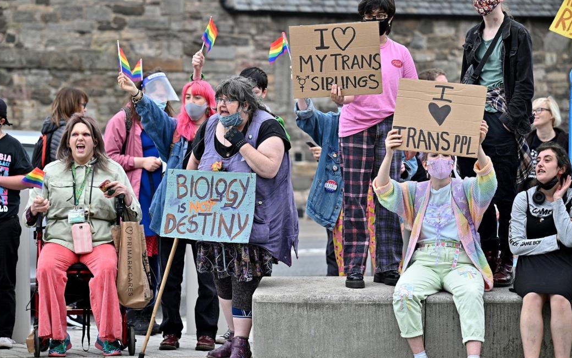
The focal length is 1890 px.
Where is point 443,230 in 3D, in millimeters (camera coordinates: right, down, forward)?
(979, 319, 11737)

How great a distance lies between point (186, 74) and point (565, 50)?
311 inches

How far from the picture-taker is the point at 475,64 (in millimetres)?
12623

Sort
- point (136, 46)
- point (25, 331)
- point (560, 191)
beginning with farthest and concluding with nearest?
point (136, 46) > point (25, 331) > point (560, 191)

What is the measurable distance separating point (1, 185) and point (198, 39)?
65.1 ft

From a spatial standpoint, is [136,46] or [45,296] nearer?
[45,296]

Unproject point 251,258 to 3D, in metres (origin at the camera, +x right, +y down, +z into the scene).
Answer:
(-0.22, 0.50, 12.01)

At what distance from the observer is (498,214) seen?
41.6 feet

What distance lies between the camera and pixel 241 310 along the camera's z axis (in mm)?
11990

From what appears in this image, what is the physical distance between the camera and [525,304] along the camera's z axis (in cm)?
1120

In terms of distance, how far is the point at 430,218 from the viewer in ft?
38.6

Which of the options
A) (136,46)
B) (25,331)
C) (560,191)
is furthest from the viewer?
(136,46)

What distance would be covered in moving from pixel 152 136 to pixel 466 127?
11.1 ft

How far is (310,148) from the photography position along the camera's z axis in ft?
51.9

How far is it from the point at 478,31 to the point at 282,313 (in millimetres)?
2524

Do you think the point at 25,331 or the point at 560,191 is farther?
the point at 25,331

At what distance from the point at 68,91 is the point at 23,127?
18.5 meters

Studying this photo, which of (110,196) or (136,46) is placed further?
(136,46)

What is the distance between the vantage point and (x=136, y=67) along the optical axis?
14.6 meters

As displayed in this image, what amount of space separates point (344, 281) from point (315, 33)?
166 cm

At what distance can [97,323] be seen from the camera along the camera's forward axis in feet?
41.7

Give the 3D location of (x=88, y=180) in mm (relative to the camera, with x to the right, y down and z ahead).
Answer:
(-1378, 10, 13167)

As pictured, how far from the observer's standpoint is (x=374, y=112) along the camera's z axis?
1252 cm
